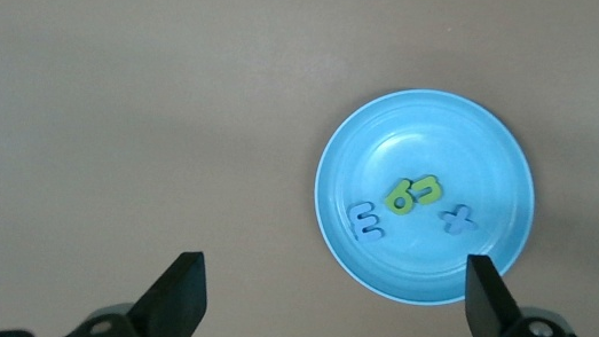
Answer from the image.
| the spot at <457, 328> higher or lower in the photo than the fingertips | lower |
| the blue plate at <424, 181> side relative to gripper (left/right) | right |
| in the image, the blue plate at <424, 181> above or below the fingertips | above |
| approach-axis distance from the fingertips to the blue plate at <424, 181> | 10.1 inches |
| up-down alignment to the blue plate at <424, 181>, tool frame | down 1.1 inches |
